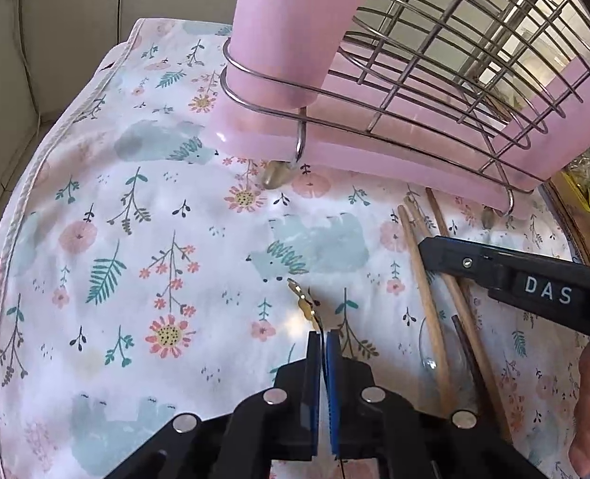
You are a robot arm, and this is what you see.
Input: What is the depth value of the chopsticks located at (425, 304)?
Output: approximately 14.5 cm
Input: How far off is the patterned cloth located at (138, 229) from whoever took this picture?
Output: approximately 13.4 cm
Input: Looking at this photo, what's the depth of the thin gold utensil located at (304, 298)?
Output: approximately 13.4 cm
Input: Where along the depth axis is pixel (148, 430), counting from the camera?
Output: approximately 8.9 cm
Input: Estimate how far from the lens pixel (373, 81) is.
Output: approximately 19.4 cm
